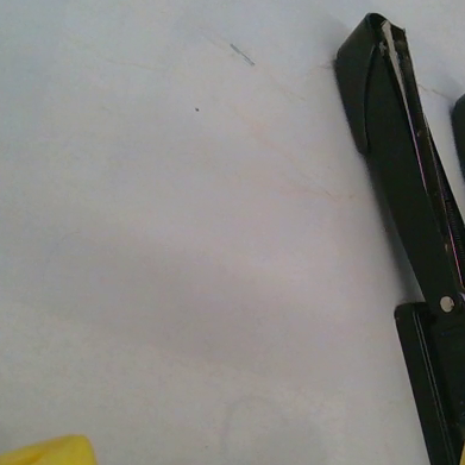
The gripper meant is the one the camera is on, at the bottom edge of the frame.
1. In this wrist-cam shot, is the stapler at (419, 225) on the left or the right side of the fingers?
right
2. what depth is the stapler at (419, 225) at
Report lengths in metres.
0.193
